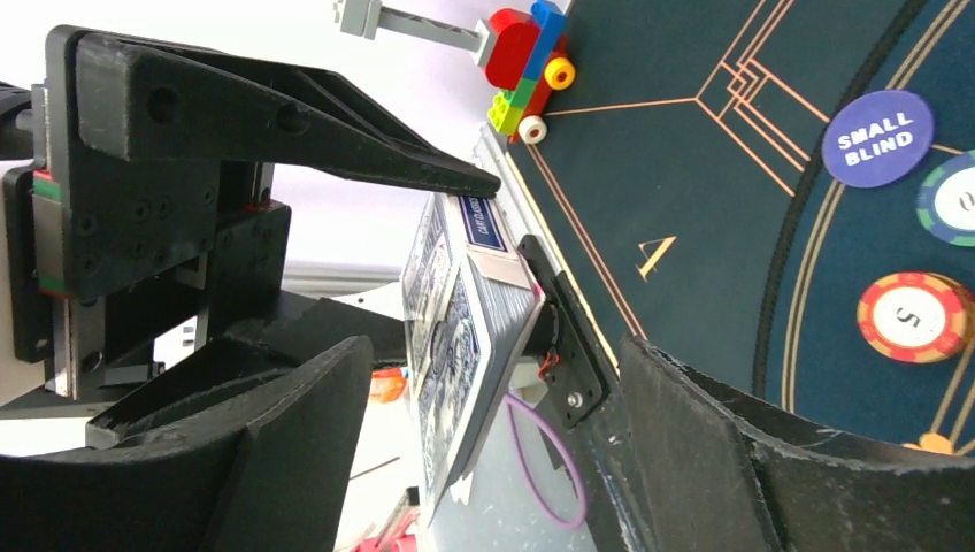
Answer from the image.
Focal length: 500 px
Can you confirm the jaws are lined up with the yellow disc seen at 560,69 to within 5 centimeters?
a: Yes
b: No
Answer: b: No
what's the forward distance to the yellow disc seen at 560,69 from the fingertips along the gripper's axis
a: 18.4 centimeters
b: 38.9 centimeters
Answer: b: 38.9 centimeters
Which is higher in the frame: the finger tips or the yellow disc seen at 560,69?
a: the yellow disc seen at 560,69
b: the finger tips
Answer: a: the yellow disc seen at 560,69
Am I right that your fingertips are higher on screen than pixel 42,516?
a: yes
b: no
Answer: a: yes
